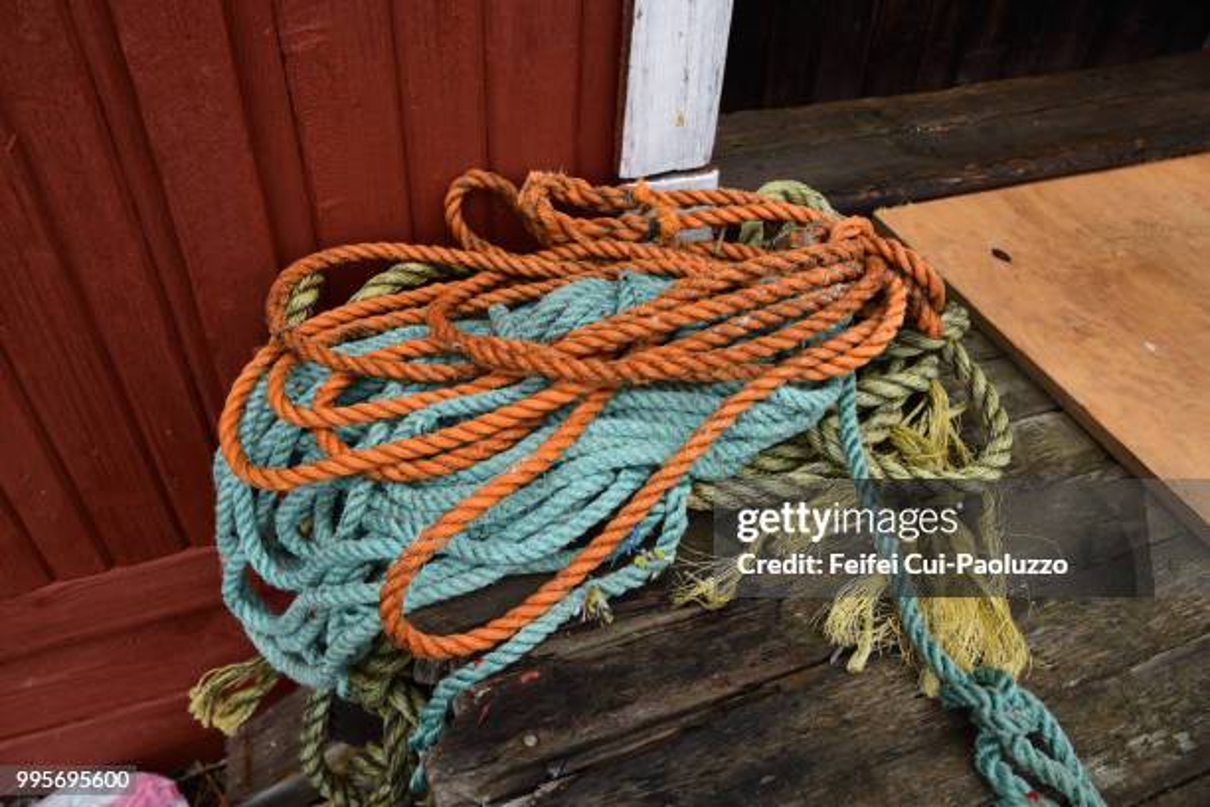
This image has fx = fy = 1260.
> Estimate the physical length of the orange rope located at (588,360) from the picture. (in metres)
Approximately 0.73 metres.
> Estimate the physical length of the teal rope located at (548,531) from the picture. (in metres)
Approximately 0.87 metres.
> What's the distance from my viewpoint to the orange rope located at (588,360) (metres)?
Looks like 1.23 metres.
